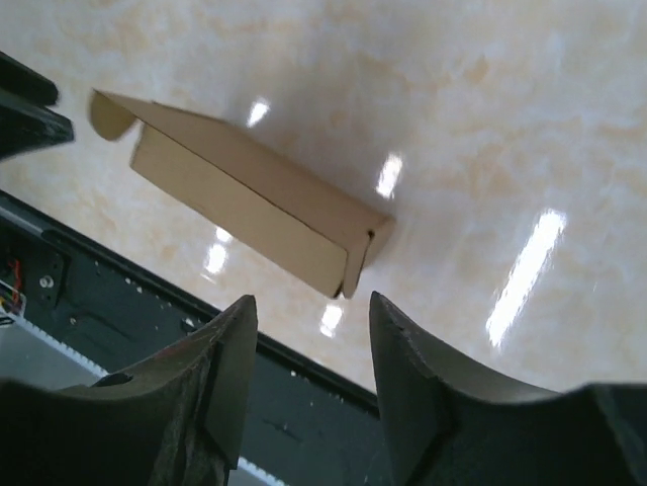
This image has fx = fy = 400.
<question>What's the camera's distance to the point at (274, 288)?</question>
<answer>372 mm</answer>
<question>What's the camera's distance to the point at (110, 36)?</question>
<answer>381 mm</answer>
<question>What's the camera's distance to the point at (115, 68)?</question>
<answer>385 mm</answer>
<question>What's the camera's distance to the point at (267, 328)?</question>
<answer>381 mm</answer>
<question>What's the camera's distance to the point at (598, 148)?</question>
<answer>277 mm</answer>
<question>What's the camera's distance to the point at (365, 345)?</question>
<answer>354 mm</answer>
